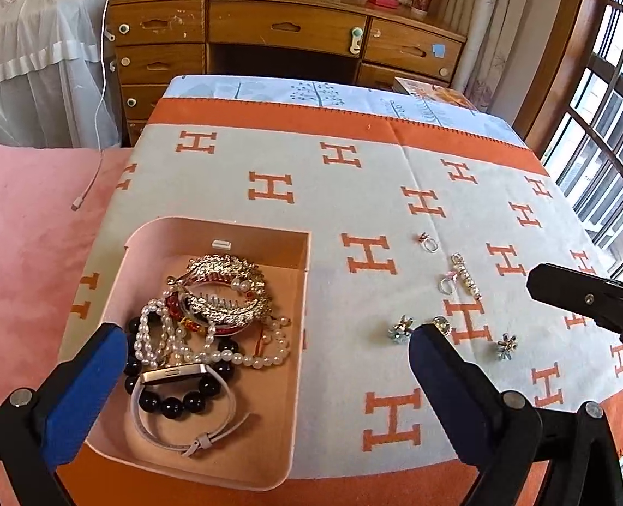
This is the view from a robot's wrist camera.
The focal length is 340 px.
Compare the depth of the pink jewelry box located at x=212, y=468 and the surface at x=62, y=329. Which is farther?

surface at x=62, y=329

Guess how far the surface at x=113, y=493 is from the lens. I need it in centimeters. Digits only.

15.0

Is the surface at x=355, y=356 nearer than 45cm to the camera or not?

Yes

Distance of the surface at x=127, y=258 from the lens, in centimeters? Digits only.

21.1

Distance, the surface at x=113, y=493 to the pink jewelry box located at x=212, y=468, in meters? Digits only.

0.073

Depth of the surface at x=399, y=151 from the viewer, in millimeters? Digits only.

425

